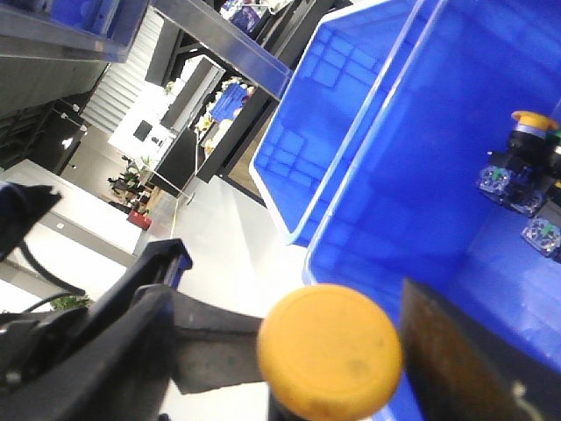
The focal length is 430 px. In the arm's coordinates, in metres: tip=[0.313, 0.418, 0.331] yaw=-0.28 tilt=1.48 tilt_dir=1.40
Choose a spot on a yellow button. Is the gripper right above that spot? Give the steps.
Yellow button: pixel (330, 357)
Where the gripper would land: (288, 318)
Error right in the picture ≈ 0.004 m
Error up in the picture ≈ -0.011 m
Picture right, in the arm's axes = (cos(yaw), sin(yaw)) = (cos(-0.28), sin(-0.28)) = (0.961, -0.276)
Picture up, in the arm's axes = (-sin(yaw), cos(yaw)) = (0.276, 0.961)
Move = error right × picture right + error up × picture up = 0.004 × (0.961, -0.276) + (-0.011) × (0.276, 0.961) = (0.001, -0.012) m
Goal = tip + move = (0.313, 0.418) + (0.001, -0.012) = (0.314, 0.406) m
Distance to move = √(0.001² + (-0.012)²) = 0.012 m
Lined up (within 0.02 m)? 0.012 < 0.02, so yes
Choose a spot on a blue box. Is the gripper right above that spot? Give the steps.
Blue box: pixel (408, 214)
Where the gripper would land: (288, 318)
Error right in the picture ≈ -0.027 m, after correcting for the viewing angle (in raw pixels, the point is right of the landing spot)
Error up in the picture ≈ 0.291 m
Picture right, in the arm's axes = (cos(yaw), sin(yaw)) = (cos(-0.28), sin(-0.28)) = (0.961, -0.276)
Picture up, in the arm's axes = (-sin(yaw), cos(yaw)) = (0.276, 0.961)
Move = error right × picture right + error up × picture up = -0.027 × (0.961, -0.276) + 0.291 × (0.276, 0.961) = (0.054, 0.287) m
Goal = tip + move = (0.313, 0.418) + (0.054, 0.287) = (0.367, 0.705) m
Distance to move = √(0.054² + 0.287²) = 0.292 m
Lined up (within 0.02 m)? 0.292 ≥ 0.02, so no
